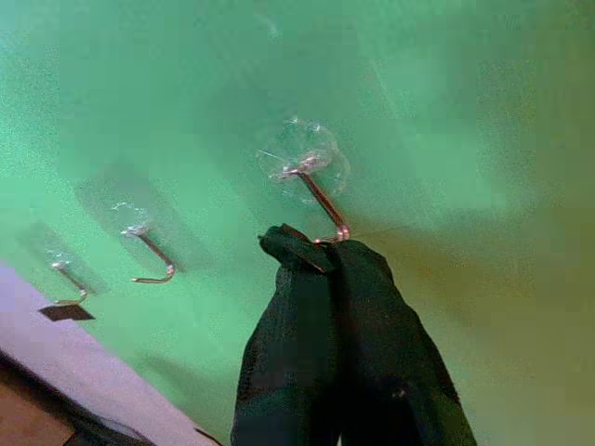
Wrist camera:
Tell me the distance from the viewpoint to pixel (x=276, y=135).
A) 3.9 inches B) 5.7 inches
A
How far does pixel (x=124, y=35) lie from the point of view of this shot?
A) 3.9 inches B) 2.1 inches
A
Pixel (x=284, y=71) nearer to the lens than pixel (x=36, y=222)?
A) Yes B) No
A
Figure out the depth difference between pixel (x=118, y=81) and the closer pixel (x=500, y=129)
A) 0.4 inches B) 0.2 inches C) 0.7 inches D) 1.3 inches
D
